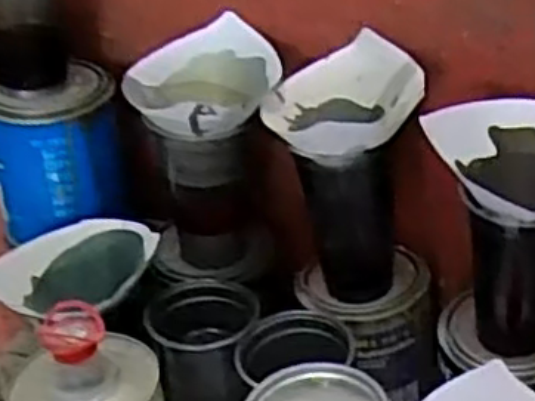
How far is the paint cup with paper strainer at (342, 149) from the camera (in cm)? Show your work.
Edges: (297, 71), (383, 295)
Real span ≈ 18.4 cm
Span in the image = √((383 - 297)² + (295 - 71)²) = 240 px
Focal length ≈ 930 px
Distance from the camera = focal length × real span / span in the image = 930 × 18.4 / 240 = 71.3 cm
